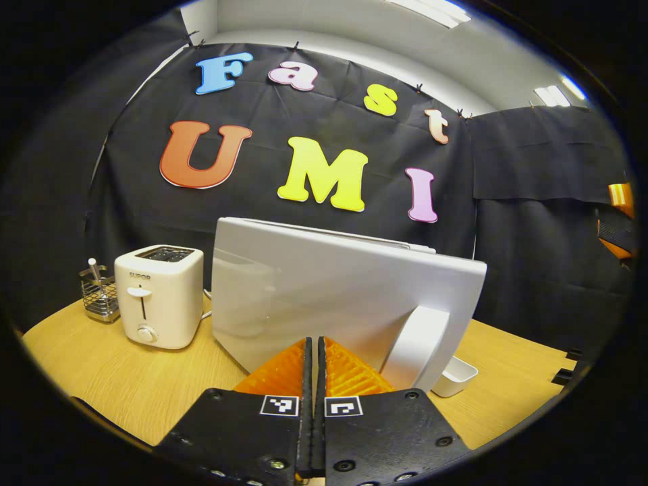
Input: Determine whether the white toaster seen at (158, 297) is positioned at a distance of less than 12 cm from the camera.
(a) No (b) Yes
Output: a
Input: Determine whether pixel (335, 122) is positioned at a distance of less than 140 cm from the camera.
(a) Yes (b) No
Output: a
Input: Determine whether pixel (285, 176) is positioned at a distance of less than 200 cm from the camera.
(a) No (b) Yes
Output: b
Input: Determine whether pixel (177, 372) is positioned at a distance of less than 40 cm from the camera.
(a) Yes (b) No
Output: a
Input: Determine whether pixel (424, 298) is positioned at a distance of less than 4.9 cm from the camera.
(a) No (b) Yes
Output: a
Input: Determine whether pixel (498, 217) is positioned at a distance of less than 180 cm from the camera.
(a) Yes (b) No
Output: a
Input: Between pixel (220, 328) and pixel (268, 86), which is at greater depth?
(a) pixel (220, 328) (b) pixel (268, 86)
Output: b
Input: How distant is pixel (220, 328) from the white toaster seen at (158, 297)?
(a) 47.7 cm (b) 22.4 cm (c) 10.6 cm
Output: c
